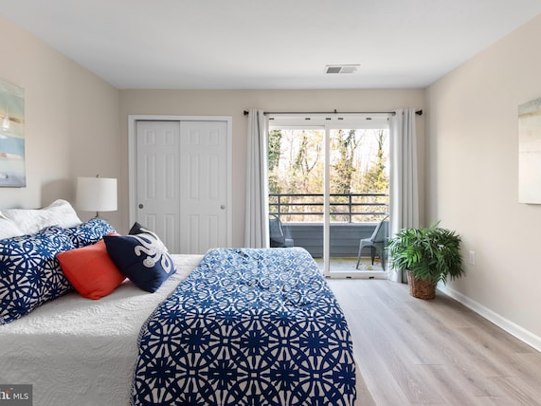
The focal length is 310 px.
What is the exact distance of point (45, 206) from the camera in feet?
9.23

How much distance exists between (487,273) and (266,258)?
216 centimetres

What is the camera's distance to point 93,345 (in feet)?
4.23

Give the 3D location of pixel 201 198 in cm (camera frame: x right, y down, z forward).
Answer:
(-92, -6, 413)

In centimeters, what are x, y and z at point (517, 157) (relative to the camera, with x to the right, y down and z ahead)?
(205, -37, 259)

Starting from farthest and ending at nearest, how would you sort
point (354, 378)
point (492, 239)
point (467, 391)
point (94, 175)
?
point (94, 175) > point (492, 239) > point (467, 391) > point (354, 378)

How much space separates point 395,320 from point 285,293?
1699mm

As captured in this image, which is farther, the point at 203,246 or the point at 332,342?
the point at 203,246

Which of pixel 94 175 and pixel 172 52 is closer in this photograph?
pixel 172 52

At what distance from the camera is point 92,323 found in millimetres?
1397

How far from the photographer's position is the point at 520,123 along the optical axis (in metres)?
2.52

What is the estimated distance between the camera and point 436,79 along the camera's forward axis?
3722mm

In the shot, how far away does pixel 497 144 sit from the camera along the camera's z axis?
9.28ft

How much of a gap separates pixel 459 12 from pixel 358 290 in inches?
111

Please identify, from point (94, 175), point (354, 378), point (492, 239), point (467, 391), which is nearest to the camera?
point (354, 378)

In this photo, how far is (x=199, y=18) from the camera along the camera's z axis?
94.5 inches

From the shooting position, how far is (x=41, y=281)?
155 centimetres

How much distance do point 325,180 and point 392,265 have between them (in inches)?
53.1

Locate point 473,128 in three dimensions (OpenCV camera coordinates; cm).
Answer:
(205, -75, 316)

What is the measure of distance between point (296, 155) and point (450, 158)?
1844 millimetres

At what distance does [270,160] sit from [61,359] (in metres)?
3.30

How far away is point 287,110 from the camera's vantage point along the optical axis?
13.4 feet
